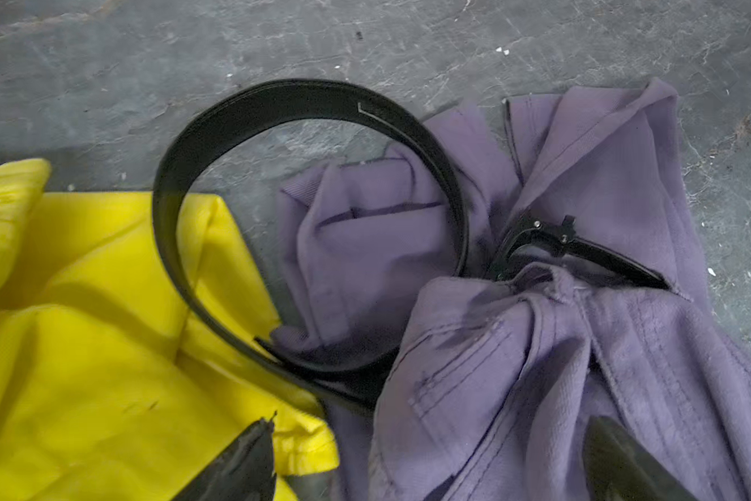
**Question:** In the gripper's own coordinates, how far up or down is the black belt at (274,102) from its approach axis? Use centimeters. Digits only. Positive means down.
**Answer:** -4.0

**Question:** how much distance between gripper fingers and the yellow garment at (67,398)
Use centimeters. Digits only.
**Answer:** 20.3

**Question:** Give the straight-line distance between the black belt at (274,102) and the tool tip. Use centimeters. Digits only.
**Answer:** 26.8

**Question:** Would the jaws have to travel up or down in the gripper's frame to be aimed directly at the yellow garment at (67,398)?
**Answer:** down

